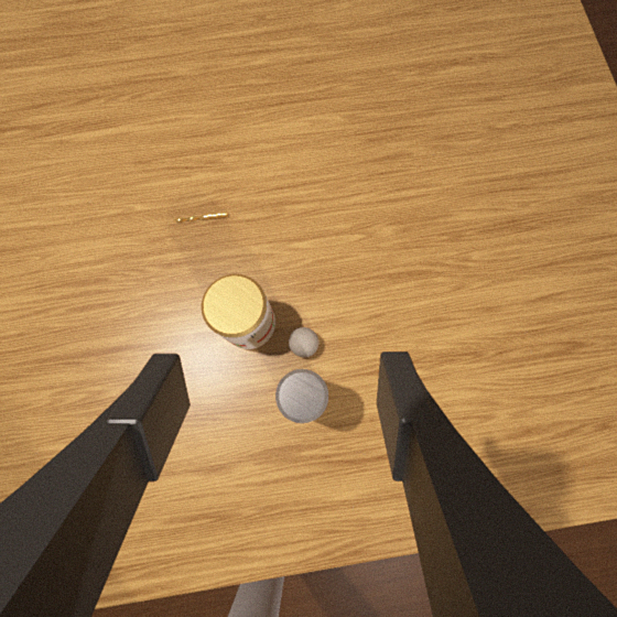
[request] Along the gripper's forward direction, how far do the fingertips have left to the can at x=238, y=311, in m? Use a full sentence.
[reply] The fingertips would draw level with the can at x=238, y=311 after a forward move of 0.278 m.
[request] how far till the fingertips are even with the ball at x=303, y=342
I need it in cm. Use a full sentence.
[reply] To be level with the ball at x=303, y=342, the gripper must still advance 31.6 cm.
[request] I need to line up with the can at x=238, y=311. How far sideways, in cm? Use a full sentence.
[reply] The left/right gap between the gripper fingers and the can at x=238, y=311 measures 7.4 cm left.
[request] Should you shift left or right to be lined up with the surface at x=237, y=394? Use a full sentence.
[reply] With the gripper as reference, the surface at x=237, y=394 sits to the left.
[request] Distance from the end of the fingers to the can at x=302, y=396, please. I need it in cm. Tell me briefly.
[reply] The can at x=302, y=396 lies roughly 26.8 cm from the fingertips.
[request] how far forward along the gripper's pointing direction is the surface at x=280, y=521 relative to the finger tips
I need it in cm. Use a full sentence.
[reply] Along where the gripper points, the separation between its tips and the surface at x=280, y=521 is 20.4 cm.
